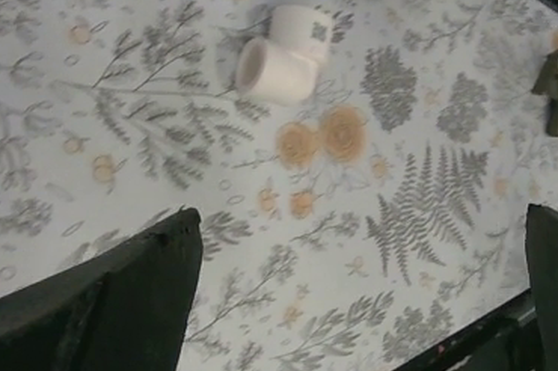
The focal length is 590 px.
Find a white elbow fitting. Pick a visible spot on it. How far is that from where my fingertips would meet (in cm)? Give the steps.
Where the fingertips would meet: at (361, 223), depth ≈ 14.9 cm
White elbow fitting: at (281, 64), depth ≈ 33.1 cm
Ahead = object depth - fingertip depth = 33.1 - 14.9 = 18.2 cm
Right of the fingertips ≈ -4.7 cm
Down from the fingertips ≈ -6.5 cm
Straight-line distance = √(ahead² + right² + down²) = √(18.2² + (-4.7)² + (-6.5)²) = 19.9 cm
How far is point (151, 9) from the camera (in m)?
0.313
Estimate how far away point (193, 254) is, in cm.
14.4
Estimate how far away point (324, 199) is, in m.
0.394
